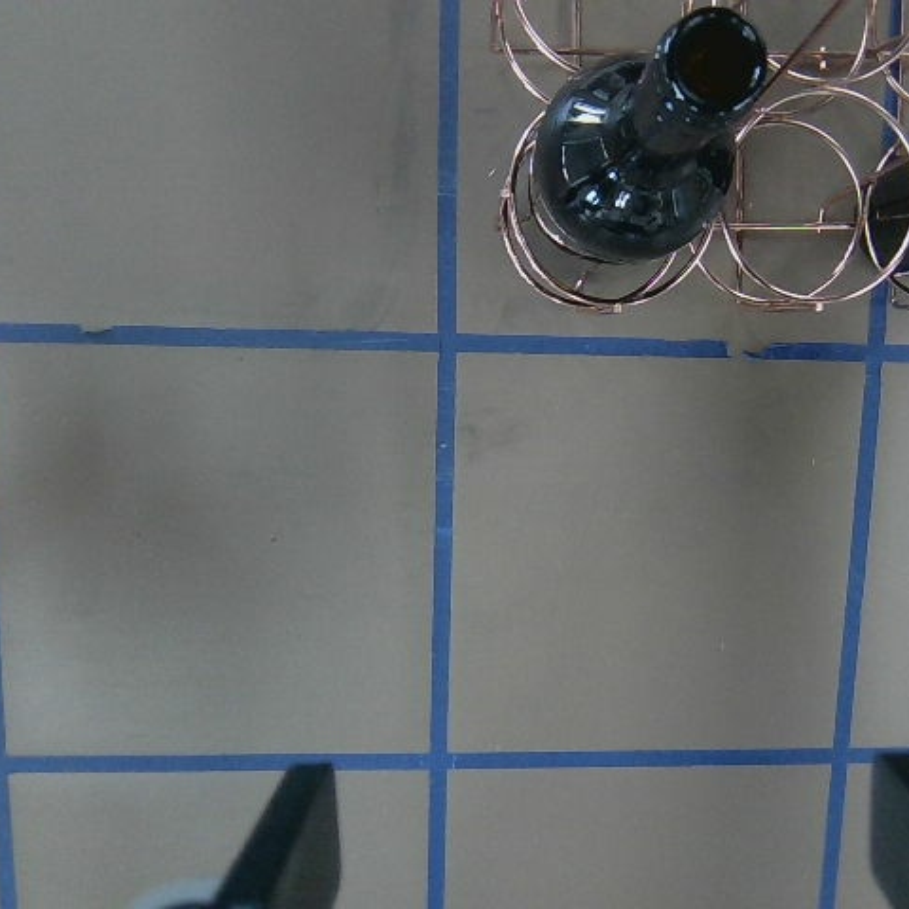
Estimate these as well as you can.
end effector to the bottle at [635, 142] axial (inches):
4.6
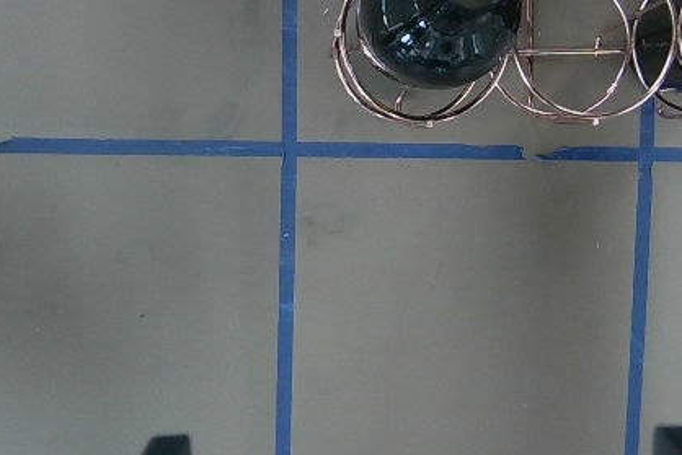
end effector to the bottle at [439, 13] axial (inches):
5.8
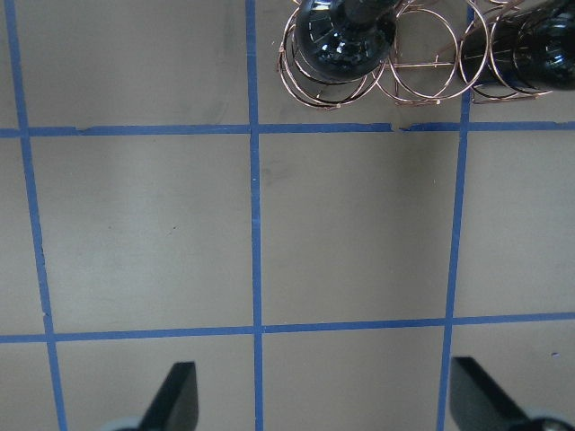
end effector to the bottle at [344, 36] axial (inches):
4.8
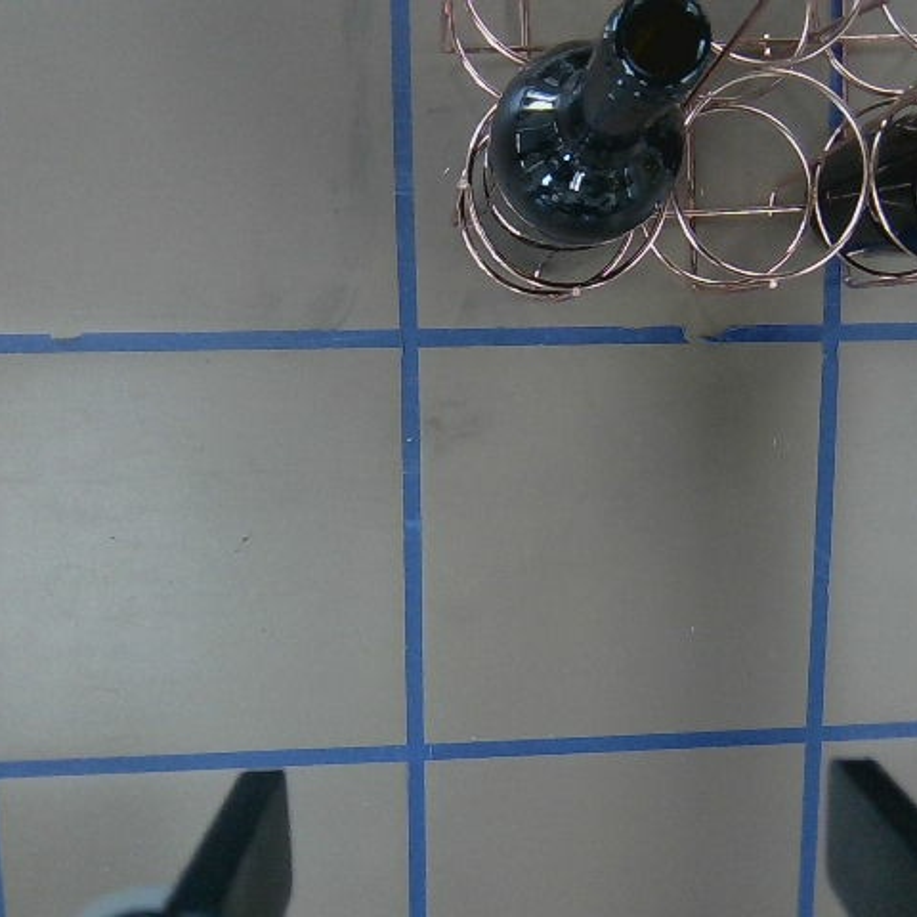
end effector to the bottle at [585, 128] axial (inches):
5.3
